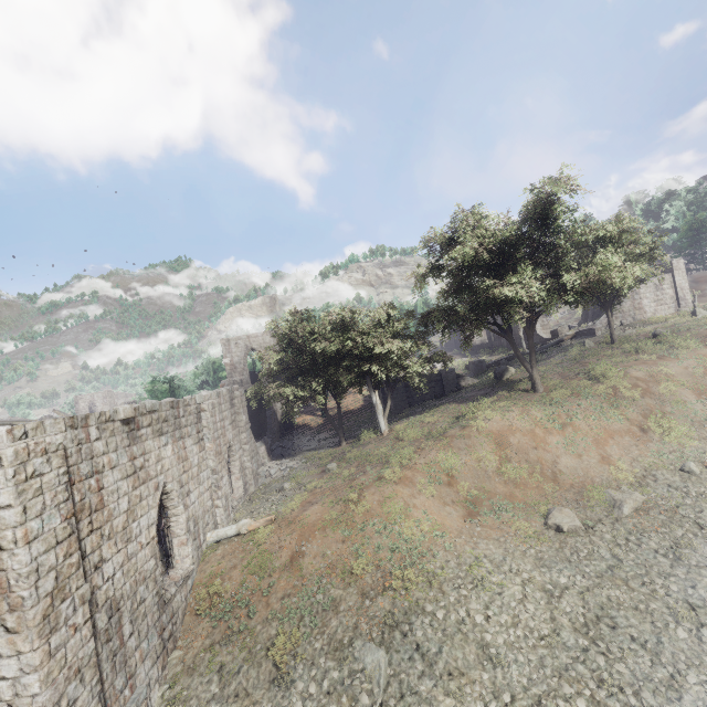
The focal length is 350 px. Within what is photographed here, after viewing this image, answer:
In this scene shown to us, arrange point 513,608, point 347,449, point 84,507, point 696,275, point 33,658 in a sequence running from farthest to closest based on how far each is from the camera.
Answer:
1. point 696,275
2. point 347,449
3. point 513,608
4. point 84,507
5. point 33,658

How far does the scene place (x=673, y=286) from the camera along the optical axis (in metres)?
34.3

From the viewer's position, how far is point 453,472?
1580cm

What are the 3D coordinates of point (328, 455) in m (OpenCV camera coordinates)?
(-1.64, 6.75, 23.34)

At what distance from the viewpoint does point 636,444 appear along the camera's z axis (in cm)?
1658

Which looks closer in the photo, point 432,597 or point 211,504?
point 432,597

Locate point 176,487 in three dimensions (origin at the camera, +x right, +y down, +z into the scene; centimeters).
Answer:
(-628, 475, 1252)

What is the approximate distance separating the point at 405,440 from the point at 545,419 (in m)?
7.34

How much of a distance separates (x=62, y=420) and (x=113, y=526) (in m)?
3.08

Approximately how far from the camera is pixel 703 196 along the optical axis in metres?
59.5

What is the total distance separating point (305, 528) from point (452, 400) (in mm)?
15253

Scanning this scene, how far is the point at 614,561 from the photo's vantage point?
11586 mm

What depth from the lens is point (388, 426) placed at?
78.0ft

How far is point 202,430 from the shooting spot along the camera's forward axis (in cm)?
1593

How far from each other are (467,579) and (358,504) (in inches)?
185

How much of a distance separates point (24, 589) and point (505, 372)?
27026 mm

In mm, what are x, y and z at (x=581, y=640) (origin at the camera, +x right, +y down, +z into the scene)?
(5959, 7489, 9234)

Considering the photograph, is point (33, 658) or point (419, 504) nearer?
point (33, 658)

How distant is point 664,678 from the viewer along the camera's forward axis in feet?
26.9

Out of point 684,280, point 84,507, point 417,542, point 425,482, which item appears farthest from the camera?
point 684,280

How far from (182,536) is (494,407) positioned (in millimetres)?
16190

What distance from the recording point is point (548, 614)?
10.0 m

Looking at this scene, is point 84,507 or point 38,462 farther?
point 84,507
